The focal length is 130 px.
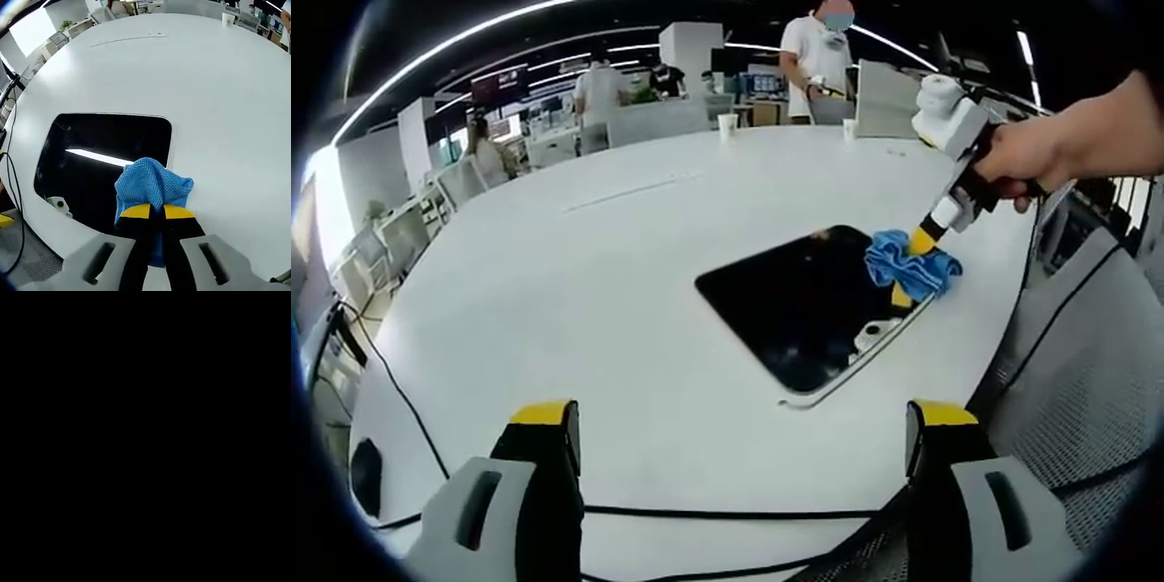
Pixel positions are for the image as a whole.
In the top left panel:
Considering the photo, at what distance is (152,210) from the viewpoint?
0.321ft

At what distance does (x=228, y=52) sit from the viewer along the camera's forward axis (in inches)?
8.68

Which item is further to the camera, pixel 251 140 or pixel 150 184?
pixel 251 140

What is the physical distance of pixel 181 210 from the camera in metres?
0.091

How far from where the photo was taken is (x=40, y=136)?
20.4 centimetres

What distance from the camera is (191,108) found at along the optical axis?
0.165 m

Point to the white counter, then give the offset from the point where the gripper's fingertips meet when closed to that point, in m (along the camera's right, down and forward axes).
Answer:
(222, 97), offset (0.105, -0.135, 0.040)

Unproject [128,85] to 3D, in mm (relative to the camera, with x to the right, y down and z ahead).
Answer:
(-29, -104, 202)

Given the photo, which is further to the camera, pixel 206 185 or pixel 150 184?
pixel 206 185

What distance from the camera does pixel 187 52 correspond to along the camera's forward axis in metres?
0.226

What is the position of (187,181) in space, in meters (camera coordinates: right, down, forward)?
(0.041, 0.036, 0.118)

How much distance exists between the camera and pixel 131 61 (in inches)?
9.24

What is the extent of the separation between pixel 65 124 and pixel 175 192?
207 mm

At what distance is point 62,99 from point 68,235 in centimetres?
26.6

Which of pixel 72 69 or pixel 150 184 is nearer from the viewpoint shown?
pixel 150 184

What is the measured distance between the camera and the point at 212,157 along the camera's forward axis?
0.136 meters

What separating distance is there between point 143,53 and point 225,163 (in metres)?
0.282

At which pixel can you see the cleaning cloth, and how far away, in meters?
(152,188), 0.102 meters

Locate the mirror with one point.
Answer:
(101, 163)

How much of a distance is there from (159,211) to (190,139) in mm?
92
